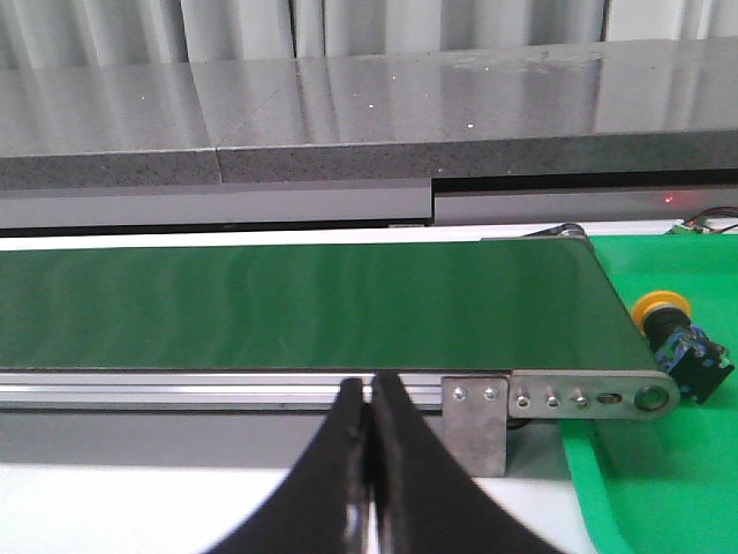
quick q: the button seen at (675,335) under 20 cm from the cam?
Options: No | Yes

No

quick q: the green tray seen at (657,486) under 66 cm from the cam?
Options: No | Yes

Yes

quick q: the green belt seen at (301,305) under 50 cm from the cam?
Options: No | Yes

Yes

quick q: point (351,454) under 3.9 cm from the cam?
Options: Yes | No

No

